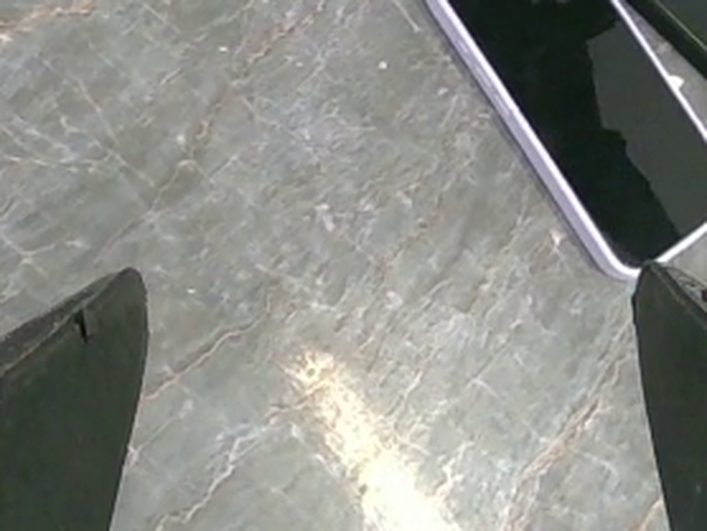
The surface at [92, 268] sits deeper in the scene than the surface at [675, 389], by 21.2 centimeters.
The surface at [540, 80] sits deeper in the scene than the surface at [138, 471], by 6.2 centimeters.
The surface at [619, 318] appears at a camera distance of 39.4 centimeters.
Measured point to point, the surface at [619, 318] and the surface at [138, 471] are 19.0 centimeters apart.
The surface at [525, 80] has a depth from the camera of 39.2 centimeters.
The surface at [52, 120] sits 34.6 centimeters from the camera.
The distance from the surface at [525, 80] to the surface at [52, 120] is 18.0 centimeters.
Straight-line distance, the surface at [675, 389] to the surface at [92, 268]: 24.8 centimeters.
